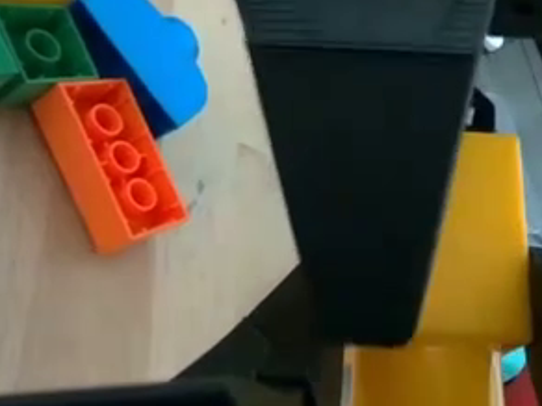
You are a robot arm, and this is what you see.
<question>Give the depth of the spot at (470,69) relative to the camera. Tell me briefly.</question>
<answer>The estimated depth of the spot at (470,69) from the camera is 0.061 metres.</answer>
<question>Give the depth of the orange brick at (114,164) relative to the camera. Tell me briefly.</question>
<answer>The estimated depth of the orange brick at (114,164) from the camera is 0.237 metres.</answer>
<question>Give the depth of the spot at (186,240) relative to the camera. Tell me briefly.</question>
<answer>The estimated depth of the spot at (186,240) from the camera is 0.280 metres.</answer>
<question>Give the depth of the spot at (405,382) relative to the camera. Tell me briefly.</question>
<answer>The estimated depth of the spot at (405,382) from the camera is 0.092 metres.</answer>
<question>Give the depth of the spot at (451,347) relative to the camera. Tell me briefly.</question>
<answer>The estimated depth of the spot at (451,347) from the camera is 0.092 metres.</answer>
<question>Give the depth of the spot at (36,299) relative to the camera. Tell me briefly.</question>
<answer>The estimated depth of the spot at (36,299) from the camera is 0.221 metres.</answer>
